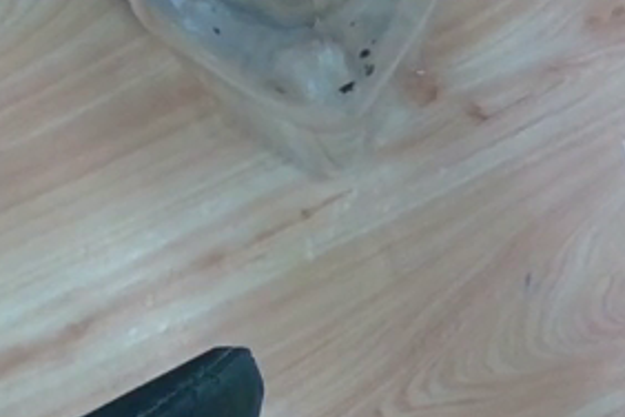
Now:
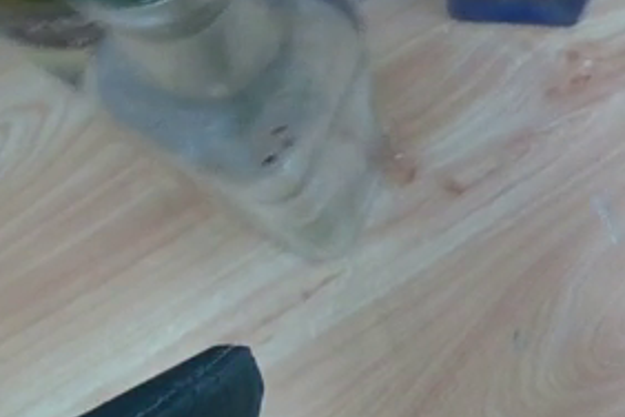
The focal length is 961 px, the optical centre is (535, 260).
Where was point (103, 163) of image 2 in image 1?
[89, 41]
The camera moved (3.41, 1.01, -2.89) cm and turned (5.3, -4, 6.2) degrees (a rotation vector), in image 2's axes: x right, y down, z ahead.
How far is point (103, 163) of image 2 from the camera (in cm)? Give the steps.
Same point in image 1: (89, 41)
Lens distortion: small
With the camera's turn undone = (89, 41) rotated by (-5.3, 4, -6.2) degrees = (158, 181)
Shift in x = 158 − 103 = 55 px
Pixels from centre = 158 − 535 = -377 px
Depth = (focal length × move right − pixels from centre × move ahead) / shift = (961 × 3.41 − (-377) × (-2.89)) / 55 = (3277.01 − 1089.53) / 55 = 2187.48 / 55 = 39.8 cm
